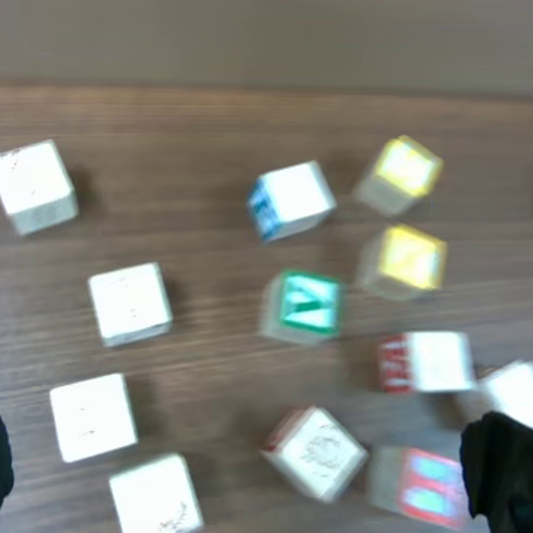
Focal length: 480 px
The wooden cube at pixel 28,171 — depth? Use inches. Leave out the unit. 9
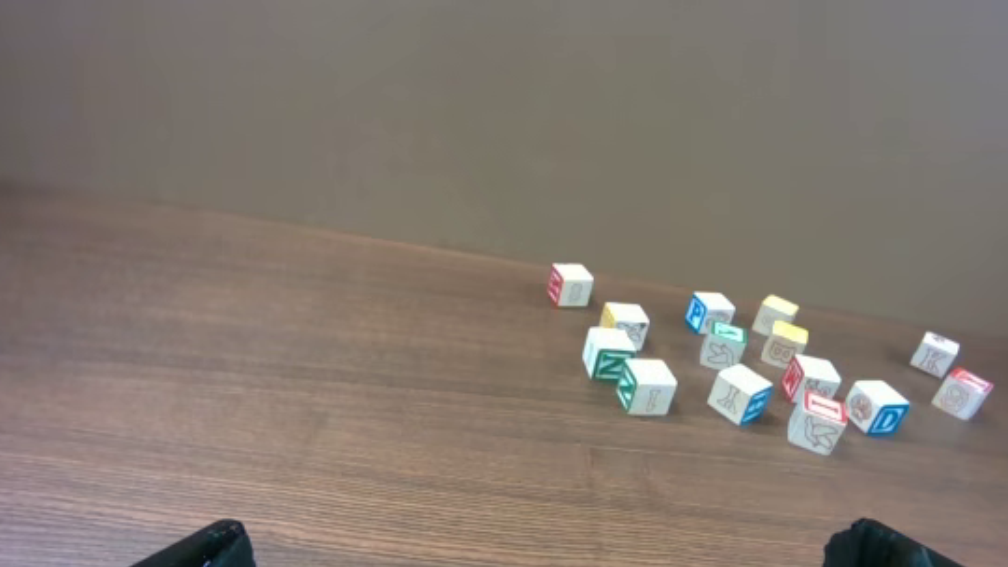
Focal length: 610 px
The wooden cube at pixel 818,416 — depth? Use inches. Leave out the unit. 17
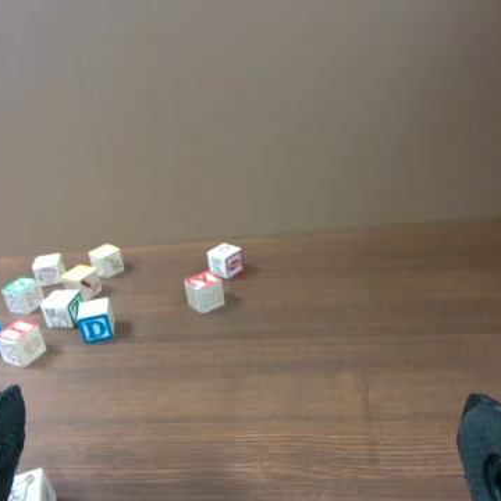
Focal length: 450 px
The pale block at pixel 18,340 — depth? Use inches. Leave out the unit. 16
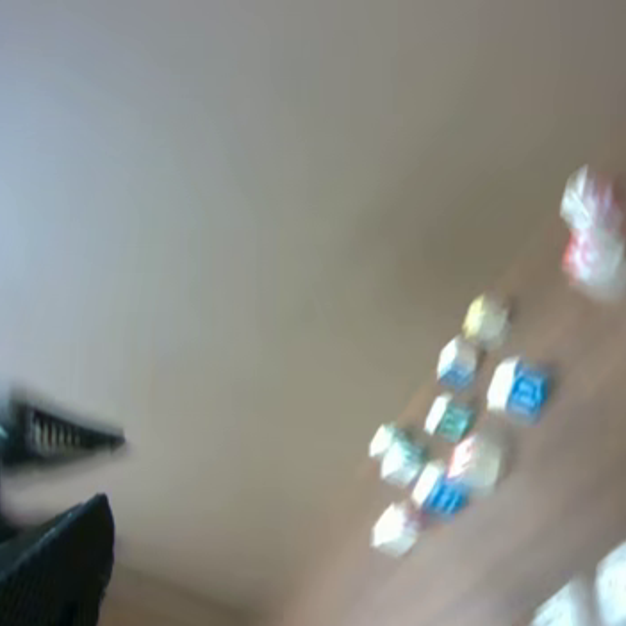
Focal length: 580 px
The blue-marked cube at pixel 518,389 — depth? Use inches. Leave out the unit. 18
